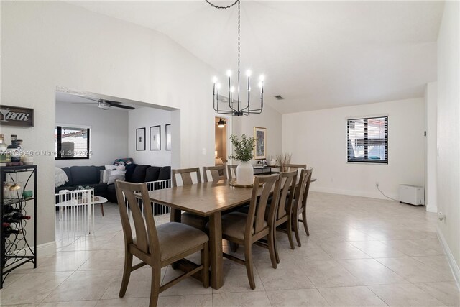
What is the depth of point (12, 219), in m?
2.160
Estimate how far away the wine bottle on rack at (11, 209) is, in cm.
216.4
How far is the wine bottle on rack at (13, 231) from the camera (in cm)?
215.3
